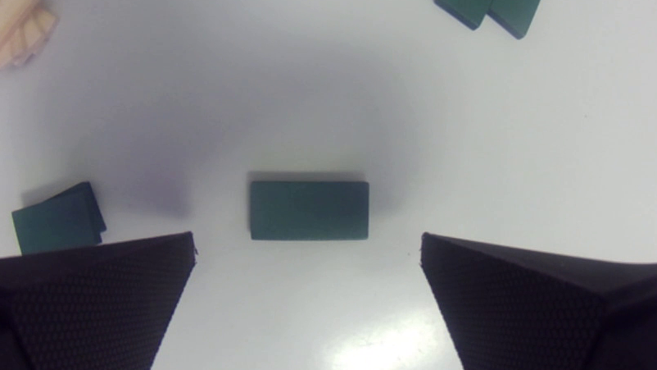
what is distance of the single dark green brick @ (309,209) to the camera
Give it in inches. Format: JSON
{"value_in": 5.3}
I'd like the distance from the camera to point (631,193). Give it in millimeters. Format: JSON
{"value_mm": 157}
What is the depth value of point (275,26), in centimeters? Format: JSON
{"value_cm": 13.4}
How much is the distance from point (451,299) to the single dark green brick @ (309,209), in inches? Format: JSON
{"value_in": 2.4}
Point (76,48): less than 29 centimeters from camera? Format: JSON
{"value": true}
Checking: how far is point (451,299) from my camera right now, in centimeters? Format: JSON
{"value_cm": 9.5}
